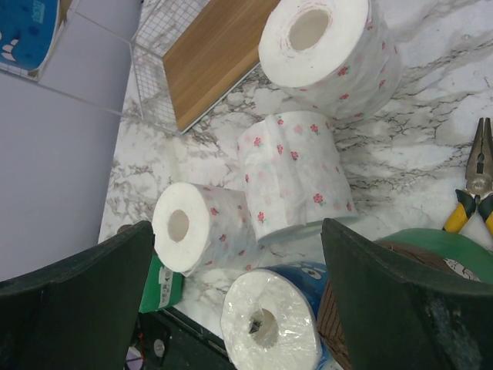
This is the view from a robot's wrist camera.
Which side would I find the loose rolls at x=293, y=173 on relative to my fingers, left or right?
right
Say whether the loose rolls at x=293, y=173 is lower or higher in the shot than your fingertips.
higher
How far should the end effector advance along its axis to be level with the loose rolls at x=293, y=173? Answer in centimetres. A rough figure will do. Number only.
11
